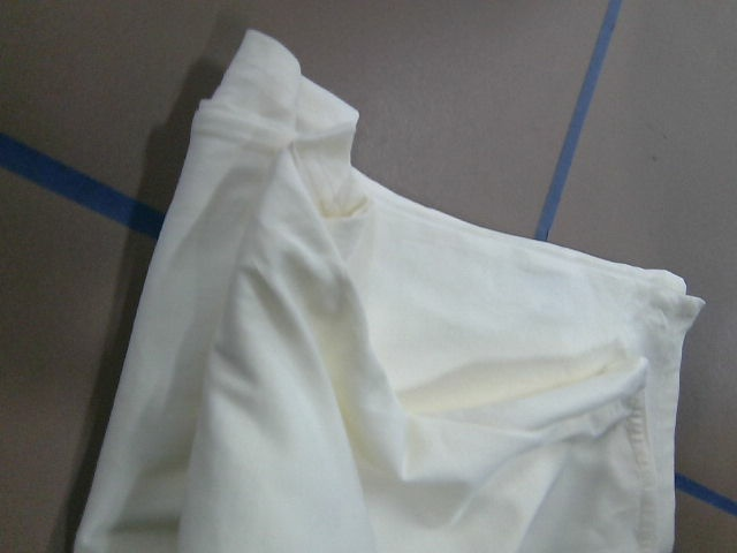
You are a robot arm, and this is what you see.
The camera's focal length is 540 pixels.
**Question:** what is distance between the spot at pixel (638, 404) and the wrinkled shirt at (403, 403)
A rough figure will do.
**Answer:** 18 centimeters.

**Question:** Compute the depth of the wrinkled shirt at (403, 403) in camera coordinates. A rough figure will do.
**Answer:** 24 centimeters.

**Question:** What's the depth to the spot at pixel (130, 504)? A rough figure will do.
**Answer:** 19 centimeters.

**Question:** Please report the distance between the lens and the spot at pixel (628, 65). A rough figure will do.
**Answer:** 34 centimeters.

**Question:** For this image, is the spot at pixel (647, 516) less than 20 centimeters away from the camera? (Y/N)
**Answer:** N.

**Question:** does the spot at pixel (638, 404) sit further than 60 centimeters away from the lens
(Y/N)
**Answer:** N.

